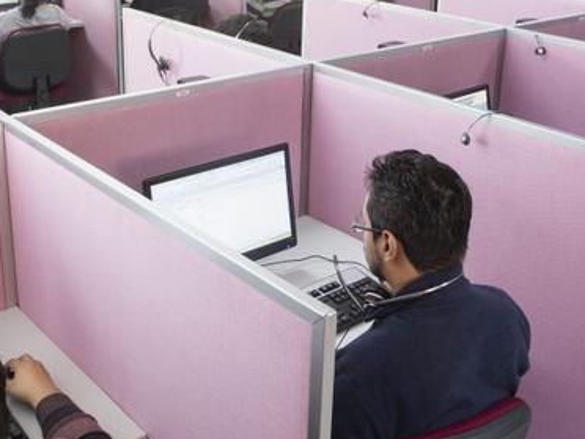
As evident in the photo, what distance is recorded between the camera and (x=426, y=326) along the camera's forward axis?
1.47 meters

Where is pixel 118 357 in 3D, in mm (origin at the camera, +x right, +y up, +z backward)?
(-335, -263, -1626)

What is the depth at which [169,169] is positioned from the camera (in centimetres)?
224

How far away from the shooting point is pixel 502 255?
206 centimetres

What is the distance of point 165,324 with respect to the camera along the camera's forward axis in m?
1.45

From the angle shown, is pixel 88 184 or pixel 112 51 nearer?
pixel 88 184

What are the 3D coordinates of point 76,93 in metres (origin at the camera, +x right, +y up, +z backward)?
(-1.30, 0.75, -4.96)

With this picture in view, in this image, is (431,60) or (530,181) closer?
(530,181)

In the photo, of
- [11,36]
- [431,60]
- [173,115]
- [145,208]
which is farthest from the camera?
[11,36]

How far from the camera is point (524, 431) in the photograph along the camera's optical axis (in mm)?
1457

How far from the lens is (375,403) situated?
143 centimetres

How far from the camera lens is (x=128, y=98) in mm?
2077

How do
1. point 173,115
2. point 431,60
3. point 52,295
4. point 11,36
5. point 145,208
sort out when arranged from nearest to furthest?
1. point 145,208
2. point 52,295
3. point 173,115
4. point 431,60
5. point 11,36

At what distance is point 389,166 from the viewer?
1643 mm

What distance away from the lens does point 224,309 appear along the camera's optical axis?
1309mm

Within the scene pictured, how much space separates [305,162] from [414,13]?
0.91 m

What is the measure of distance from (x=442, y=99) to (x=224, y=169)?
57 cm

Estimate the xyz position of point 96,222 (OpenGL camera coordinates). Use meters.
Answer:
(-0.37, -0.01, -1.57)

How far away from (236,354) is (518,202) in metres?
0.93

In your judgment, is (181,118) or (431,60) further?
(431,60)

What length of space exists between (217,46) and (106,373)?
129 centimetres

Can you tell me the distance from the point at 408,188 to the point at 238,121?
0.85m

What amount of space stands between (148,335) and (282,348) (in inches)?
14.6
